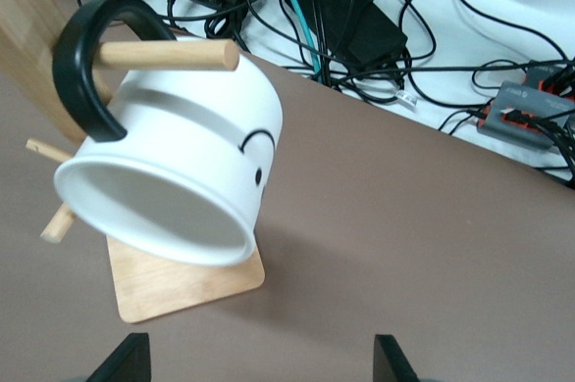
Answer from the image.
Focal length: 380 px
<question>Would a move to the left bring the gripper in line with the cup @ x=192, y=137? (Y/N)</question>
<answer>Y</answer>
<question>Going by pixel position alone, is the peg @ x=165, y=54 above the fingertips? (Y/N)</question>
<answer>Y.</answer>
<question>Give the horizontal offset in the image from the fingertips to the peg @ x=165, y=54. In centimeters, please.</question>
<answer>3.0 cm left, roughly.</answer>
